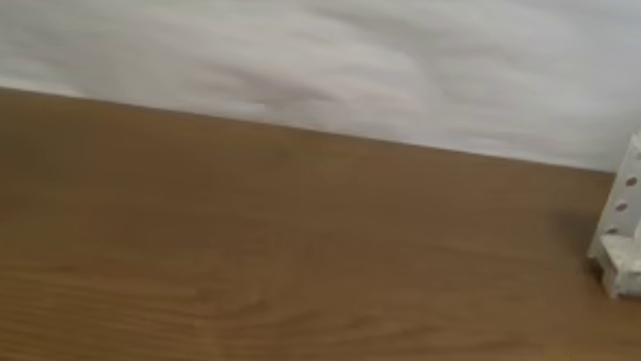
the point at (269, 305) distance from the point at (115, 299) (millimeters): 89
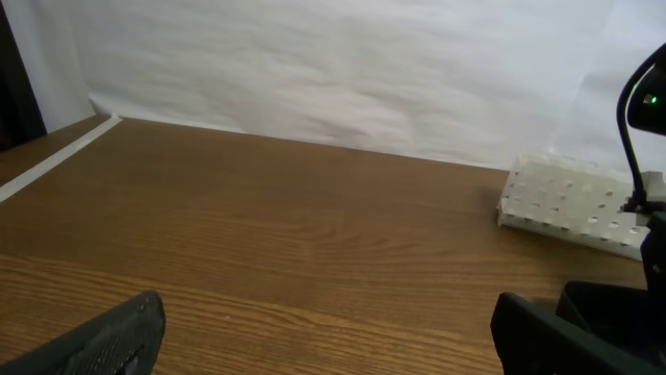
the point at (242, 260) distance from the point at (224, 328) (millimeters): 84
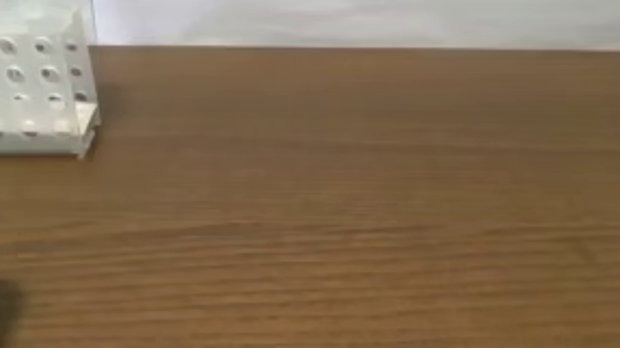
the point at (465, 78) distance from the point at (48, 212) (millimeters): 335
